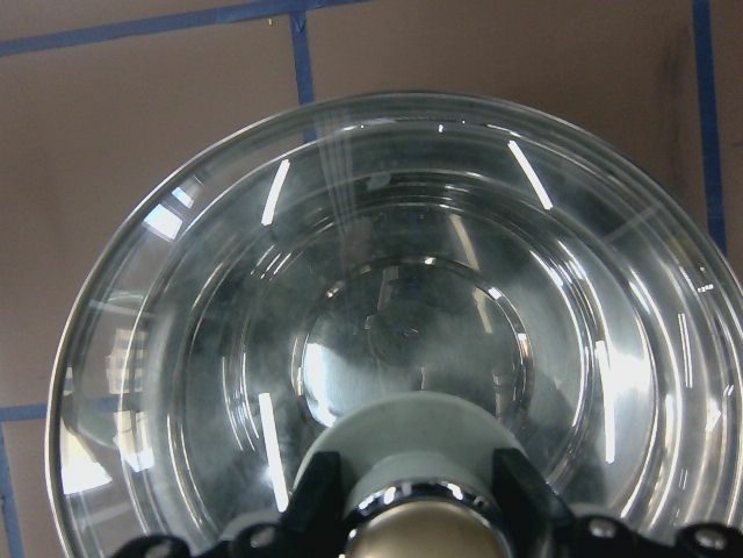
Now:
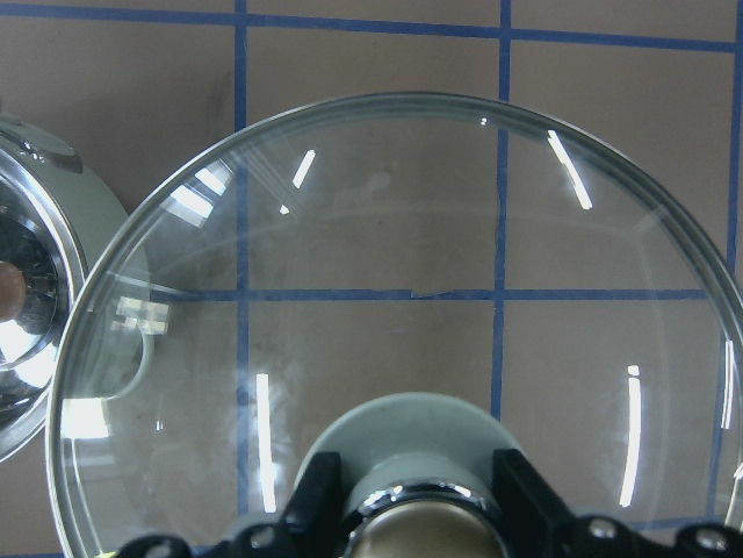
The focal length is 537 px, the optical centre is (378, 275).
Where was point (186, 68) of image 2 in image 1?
[626, 29]
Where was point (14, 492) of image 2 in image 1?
out of view
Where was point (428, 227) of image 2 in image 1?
out of view
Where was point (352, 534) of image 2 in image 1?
moved
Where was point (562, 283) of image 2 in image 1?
out of view
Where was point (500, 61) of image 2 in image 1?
out of view
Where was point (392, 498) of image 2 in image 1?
moved
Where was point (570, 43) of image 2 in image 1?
out of view
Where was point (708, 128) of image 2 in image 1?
out of view
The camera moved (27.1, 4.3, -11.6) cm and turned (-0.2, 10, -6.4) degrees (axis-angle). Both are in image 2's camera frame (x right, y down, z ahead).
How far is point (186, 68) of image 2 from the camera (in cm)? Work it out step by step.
Match in image 1: (626, 29)
Lens distortion: small
Without the rotation = (626, 29) rotated by (0.2, -10, 6.4) degrees = (544, 65)
Disparity in x = 544 - 186 = 358 px
Pixels from centre = 544 - 378 = 166 px
Depth = (focal length * move right - pixels from centre * move ahead) / disparity = (537 * 27.1 - 166 * (-11.6)) / 358 = (14552.7 - (-1925.6)) / 358 = 16478.3 / 358 = 46.0 cm
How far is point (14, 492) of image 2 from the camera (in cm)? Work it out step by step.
Match in image 1: out of view, so can't triangulate
Depth by eye ~ 47.1 cm
